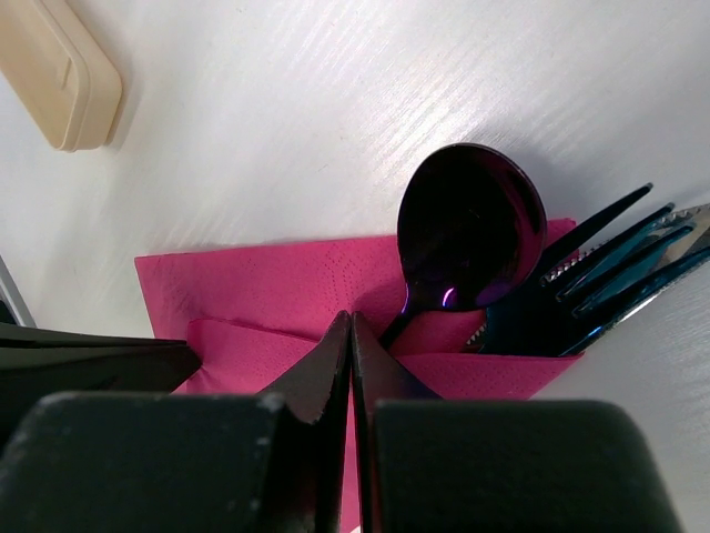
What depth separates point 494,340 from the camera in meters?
0.122

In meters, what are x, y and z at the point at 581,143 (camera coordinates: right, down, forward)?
(0.055, -0.030, 0.106)

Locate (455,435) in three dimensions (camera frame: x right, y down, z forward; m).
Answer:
(0.007, 0.013, 0.032)

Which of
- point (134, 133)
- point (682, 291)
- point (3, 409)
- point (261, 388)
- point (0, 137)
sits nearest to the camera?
point (682, 291)

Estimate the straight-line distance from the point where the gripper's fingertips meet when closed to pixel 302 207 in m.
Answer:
0.044

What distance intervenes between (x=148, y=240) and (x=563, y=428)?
0.731ft

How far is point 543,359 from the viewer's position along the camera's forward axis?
0.377ft

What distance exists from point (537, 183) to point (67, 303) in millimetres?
300

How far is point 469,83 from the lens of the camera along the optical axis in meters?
0.117

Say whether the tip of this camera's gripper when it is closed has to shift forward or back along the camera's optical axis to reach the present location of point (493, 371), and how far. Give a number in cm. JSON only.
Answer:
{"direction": "back", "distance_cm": 2.7}

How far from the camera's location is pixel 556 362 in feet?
0.371

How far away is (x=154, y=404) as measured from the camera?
0.033 metres

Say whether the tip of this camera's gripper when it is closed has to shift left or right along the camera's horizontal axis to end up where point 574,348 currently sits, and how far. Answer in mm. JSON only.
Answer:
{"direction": "right", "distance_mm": 59}

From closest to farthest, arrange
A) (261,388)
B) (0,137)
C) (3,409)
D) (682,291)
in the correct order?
(682,291), (3,409), (261,388), (0,137)

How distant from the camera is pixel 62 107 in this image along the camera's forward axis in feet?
0.685

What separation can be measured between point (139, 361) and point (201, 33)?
133 mm

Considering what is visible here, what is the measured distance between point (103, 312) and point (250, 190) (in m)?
0.154

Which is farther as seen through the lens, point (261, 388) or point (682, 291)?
point (261, 388)

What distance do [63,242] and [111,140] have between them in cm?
9.4

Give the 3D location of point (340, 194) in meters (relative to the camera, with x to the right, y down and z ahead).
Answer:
(-0.006, -0.024, 0.148)

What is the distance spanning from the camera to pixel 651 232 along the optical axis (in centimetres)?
9.9

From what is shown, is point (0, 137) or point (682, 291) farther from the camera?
point (0, 137)

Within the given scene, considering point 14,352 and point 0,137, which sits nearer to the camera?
point 14,352

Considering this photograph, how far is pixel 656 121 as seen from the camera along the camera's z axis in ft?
0.317

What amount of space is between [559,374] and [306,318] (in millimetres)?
88

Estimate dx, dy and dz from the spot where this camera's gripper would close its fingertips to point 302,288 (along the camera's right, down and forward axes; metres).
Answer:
(-0.018, -0.010, 0.015)

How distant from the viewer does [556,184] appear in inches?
4.36
